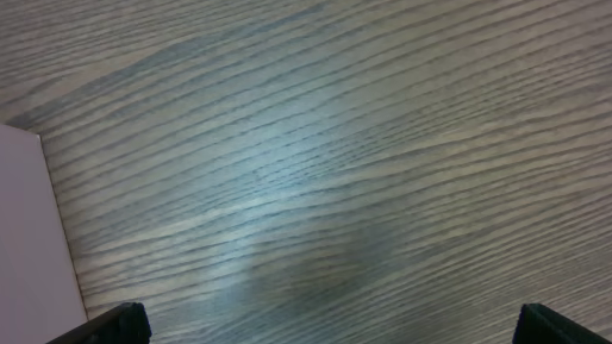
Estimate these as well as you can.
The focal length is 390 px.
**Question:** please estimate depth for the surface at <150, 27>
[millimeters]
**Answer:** I'd say 277 mm.

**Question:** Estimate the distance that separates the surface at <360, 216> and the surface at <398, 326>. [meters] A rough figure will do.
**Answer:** About 0.08 m apart.

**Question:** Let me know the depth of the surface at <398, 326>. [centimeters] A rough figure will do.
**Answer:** Roughly 26 cm.

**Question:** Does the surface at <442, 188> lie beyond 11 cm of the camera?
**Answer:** Yes.

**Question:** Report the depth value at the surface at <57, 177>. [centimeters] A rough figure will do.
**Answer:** The surface at <57, 177> sits about 26 cm away.

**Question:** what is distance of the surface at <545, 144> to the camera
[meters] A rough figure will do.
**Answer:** The surface at <545, 144> sits about 0.28 m away.

